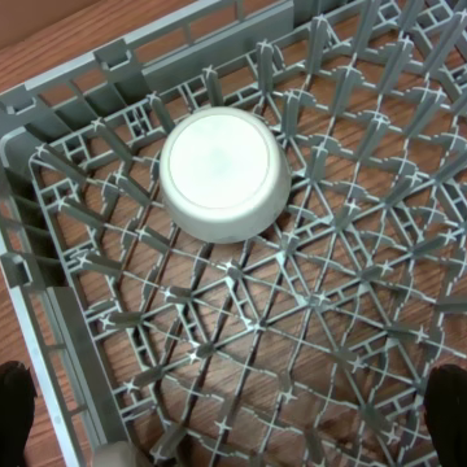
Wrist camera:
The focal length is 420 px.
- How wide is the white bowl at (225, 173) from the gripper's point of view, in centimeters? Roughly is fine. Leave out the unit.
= 10
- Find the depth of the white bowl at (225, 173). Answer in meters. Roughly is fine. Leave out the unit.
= 0.33
